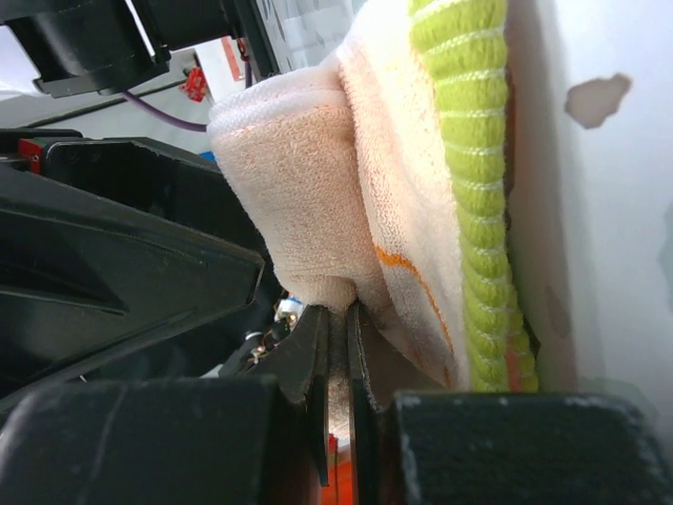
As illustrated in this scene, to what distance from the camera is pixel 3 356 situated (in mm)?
111

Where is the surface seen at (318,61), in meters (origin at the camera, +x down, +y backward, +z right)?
(-0.077, -0.161, -0.011)

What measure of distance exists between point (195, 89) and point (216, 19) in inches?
85.51

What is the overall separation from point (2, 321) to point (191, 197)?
0.08 metres

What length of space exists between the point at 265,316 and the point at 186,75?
1.79 meters

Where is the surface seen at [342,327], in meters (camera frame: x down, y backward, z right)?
(0.021, -0.125, -0.001)

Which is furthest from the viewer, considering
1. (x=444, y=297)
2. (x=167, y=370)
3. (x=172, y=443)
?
(x=167, y=370)

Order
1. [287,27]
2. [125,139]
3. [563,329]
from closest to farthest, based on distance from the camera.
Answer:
[563,329], [125,139], [287,27]

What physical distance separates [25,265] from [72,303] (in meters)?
0.01

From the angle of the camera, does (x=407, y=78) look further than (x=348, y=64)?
No

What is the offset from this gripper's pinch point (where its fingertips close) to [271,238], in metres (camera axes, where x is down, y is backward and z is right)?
(-0.024, 0.026, -0.020)

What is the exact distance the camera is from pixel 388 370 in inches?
3.28

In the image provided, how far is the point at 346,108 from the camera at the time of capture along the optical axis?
0.335ft

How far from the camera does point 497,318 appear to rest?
69mm

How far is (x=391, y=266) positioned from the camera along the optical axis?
0.12 meters

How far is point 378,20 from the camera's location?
0.08m

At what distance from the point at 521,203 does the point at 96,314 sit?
3.96 inches

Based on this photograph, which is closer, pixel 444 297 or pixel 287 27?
pixel 444 297

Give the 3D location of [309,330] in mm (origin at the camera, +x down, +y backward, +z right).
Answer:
(19, -110, -9)

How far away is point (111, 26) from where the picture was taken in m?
0.28

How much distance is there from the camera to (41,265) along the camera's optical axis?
0.10 metres

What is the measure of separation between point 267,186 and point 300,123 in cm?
2.0

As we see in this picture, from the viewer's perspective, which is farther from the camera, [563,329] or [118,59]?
[118,59]

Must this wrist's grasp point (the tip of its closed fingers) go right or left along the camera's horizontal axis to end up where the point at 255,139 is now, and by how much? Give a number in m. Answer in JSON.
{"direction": "left", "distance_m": 0.021}

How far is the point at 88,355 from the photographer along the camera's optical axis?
0.354 ft

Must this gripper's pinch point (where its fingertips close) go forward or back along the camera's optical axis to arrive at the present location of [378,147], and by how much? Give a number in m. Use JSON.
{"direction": "back", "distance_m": 0.050}

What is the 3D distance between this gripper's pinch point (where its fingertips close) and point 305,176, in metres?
0.06
